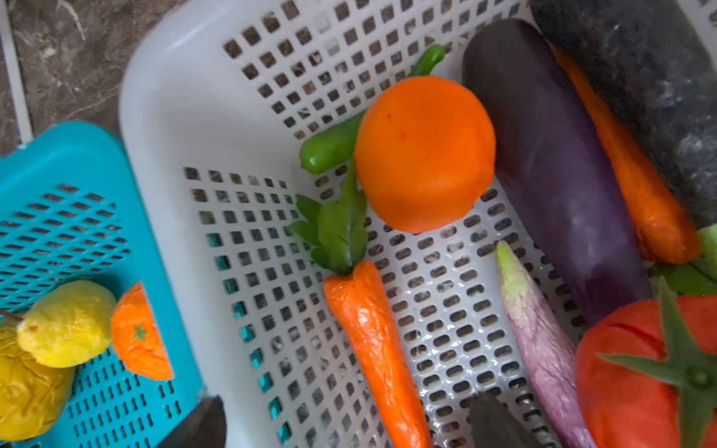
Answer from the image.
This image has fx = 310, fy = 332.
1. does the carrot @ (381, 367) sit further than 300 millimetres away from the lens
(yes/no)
no
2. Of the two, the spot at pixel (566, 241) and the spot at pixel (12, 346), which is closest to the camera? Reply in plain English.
Comparing how far the spot at pixel (566, 241) and the spot at pixel (12, 346) are from the camera, the nearer is the spot at pixel (566, 241).
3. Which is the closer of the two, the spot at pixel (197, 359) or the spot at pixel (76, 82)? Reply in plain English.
Between the spot at pixel (197, 359) and the spot at pixel (76, 82), the one more in the foreground is the spot at pixel (197, 359).
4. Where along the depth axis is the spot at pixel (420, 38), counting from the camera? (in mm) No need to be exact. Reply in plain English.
From the lens, the spot at pixel (420, 38) is about 180 millimetres away.
